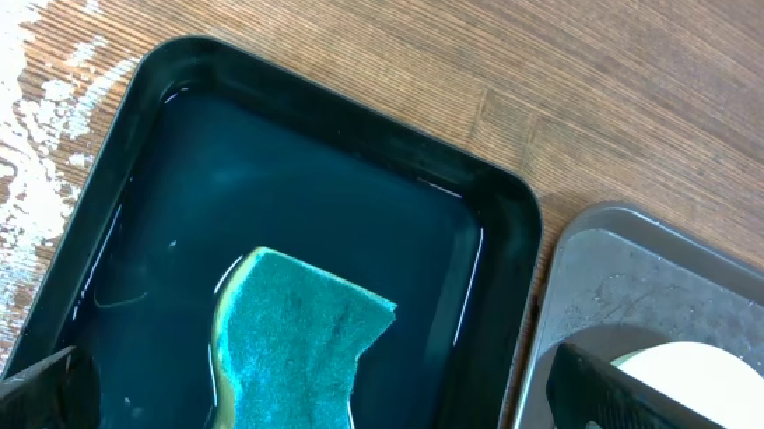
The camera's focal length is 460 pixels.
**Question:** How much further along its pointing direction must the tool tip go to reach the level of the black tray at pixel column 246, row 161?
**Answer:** Roughly 13.1 centimeters.

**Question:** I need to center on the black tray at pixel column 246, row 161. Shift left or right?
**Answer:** Left.

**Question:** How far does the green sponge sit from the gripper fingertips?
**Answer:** Roughly 8.8 centimeters.

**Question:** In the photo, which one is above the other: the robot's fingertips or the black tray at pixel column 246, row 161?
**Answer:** The black tray at pixel column 246, row 161.

